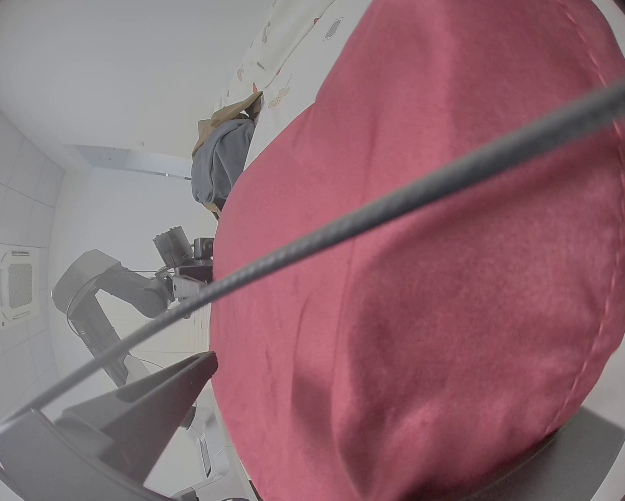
hey which is further back, the spot at pixel column 303, row 75 or the spot at pixel column 189, row 334
=> Probably the spot at pixel column 189, row 334.
hey which is further back, the spot at pixel column 172, row 109 or the spot at pixel column 145, row 127
=> Probably the spot at pixel column 145, row 127.
hey which is further back, the spot at pixel column 156, row 147 or the spot at pixel column 296, row 106
=> Probably the spot at pixel column 156, row 147.
At what distance from the camera does the spot at pixel column 276, row 122 appear, in mm?
=> The spot at pixel column 276, row 122 sits about 323 millimeters away.
So how far is the spot at pixel column 189, row 334 from the spot at pixel column 296, row 106, in mm?
=> Somewhere around 2845 millimeters.
Estimate the distance that separates the spot at pixel column 156, row 147 and the spot at pixel column 276, row 122. (in mm)
=> 2111 millimeters or so.
